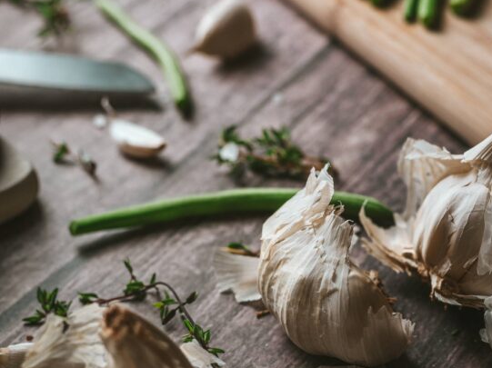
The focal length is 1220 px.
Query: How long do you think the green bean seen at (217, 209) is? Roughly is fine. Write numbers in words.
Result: One hundred fifteen millimetres.
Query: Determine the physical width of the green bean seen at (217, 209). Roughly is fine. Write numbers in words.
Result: Eight millimetres.
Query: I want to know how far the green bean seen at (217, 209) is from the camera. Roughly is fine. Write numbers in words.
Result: Four hundred fifty-one millimetres.
